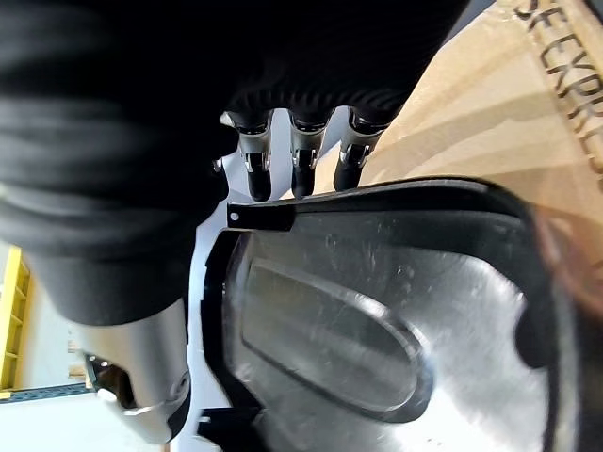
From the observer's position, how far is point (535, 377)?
0.09m

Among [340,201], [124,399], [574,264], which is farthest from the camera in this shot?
[340,201]

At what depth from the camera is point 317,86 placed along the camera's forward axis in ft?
0.21

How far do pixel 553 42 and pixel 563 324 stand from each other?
0.329 feet

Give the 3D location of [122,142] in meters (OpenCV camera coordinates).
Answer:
(-0.024, -0.015, 0.044)

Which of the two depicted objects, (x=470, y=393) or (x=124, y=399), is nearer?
(x=124, y=399)

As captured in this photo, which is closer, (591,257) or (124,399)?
(124,399)

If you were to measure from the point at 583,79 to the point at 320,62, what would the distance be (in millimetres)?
106

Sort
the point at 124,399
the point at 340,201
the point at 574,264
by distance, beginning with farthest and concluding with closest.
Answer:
1. the point at 340,201
2. the point at 574,264
3. the point at 124,399

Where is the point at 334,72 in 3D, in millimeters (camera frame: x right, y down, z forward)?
(10, -35, 61)

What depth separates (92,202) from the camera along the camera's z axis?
0.158ft

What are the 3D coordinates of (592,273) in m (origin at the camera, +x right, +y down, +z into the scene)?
(0.103, 0.011, 0.099)

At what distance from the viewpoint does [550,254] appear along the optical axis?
0.09 metres

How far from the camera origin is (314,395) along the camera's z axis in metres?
0.16

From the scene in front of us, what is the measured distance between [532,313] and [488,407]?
0.03 metres

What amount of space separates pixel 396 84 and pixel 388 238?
0.250ft

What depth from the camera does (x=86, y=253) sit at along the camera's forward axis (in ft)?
0.17

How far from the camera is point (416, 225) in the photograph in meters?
0.12

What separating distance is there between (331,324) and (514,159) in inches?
4.28

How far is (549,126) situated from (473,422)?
0.356 ft

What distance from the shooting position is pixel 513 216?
0.306 feet

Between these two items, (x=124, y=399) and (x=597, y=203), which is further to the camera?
(x=597, y=203)

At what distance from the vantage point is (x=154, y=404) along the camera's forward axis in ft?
0.24
